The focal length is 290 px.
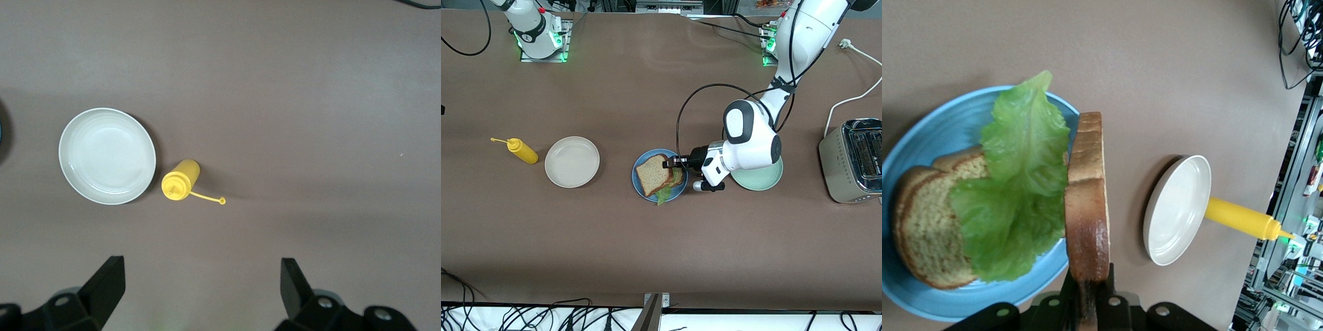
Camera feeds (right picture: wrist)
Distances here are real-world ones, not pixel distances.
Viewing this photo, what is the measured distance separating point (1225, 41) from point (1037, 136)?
0.430m

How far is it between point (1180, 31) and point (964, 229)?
36.0 centimetres

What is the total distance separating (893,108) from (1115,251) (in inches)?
12.80

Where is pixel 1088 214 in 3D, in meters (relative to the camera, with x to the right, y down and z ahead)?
(-0.006, 0.020, 0.120)

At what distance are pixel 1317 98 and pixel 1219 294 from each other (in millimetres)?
1311

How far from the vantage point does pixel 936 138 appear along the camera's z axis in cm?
19.9

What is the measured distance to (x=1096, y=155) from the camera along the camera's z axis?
142mm

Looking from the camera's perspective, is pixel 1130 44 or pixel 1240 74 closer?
pixel 1130 44

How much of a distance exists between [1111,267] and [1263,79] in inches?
28.87

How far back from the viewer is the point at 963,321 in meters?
0.105

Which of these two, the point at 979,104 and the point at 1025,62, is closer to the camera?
the point at 979,104

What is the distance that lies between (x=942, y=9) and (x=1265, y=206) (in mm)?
1293

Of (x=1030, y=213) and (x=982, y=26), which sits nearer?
(x=982, y=26)

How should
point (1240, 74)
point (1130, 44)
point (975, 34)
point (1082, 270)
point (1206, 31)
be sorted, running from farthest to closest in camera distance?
point (1240, 74) > point (1206, 31) > point (1130, 44) > point (975, 34) > point (1082, 270)

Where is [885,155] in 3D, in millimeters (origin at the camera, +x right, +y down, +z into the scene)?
(-142, -6, 190)

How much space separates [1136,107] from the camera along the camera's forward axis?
36.8cm

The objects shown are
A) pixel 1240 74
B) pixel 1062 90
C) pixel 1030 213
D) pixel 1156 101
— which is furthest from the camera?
pixel 1240 74

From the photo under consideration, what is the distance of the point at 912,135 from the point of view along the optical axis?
17.8 centimetres

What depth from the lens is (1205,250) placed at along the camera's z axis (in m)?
0.727

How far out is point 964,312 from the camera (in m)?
0.245

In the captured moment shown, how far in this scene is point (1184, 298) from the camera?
2.326ft

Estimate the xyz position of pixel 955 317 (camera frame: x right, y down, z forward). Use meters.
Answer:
(-0.121, 0.125, 0.236)

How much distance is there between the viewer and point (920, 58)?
0.623 feet
